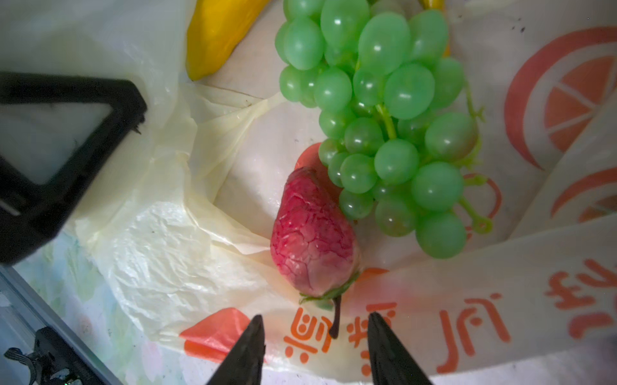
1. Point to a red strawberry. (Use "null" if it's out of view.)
x=312, y=233
